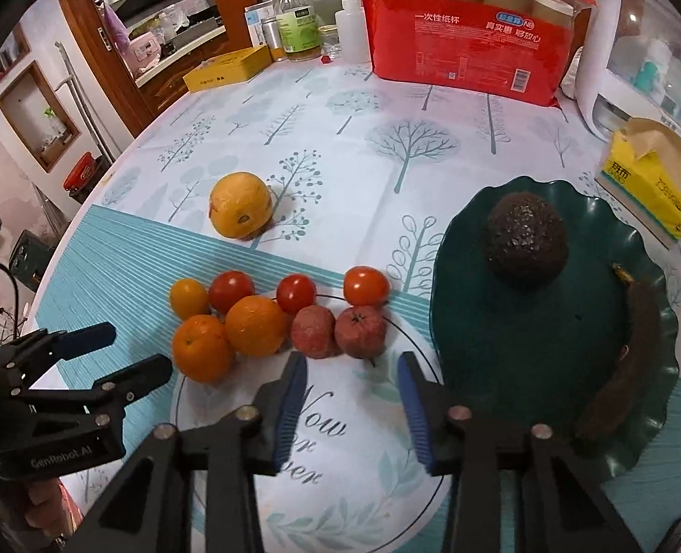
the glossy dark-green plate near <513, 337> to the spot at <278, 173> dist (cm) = 24.5
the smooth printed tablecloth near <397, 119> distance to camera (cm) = 27.9
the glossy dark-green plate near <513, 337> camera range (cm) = 15.2
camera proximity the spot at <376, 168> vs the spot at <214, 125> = spot at <376, 168>
